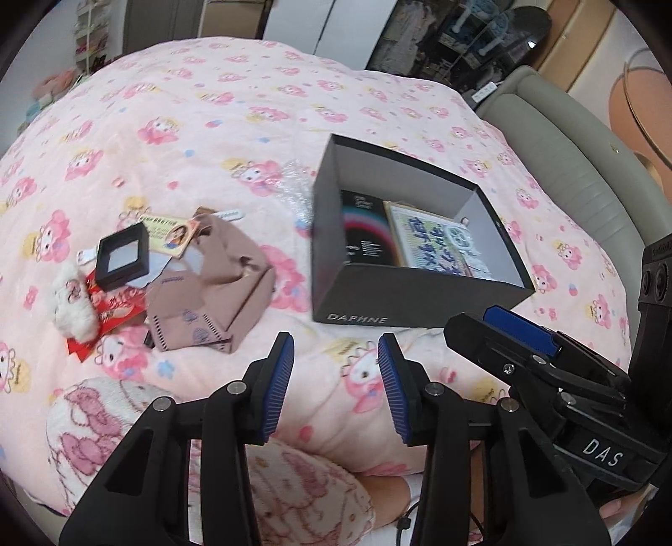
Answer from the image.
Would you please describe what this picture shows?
A black gripper is held over a bed with a pink cartoon-print cover, on which there are an open box with a few flat printed items inside and a small pile of belongings, including a folded brownish-pink cloth and a red packet.
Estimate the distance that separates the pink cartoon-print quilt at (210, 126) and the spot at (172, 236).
0.279 metres
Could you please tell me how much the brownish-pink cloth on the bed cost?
I'm sorry, but I can't tell the cloth's price from the photo.
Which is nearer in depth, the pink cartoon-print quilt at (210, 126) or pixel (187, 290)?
pixel (187, 290)
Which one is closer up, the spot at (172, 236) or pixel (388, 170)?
the spot at (172, 236)
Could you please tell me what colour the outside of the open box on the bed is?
The outside of the open box is dark grey or black.
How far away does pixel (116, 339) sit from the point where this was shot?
0.185 metres
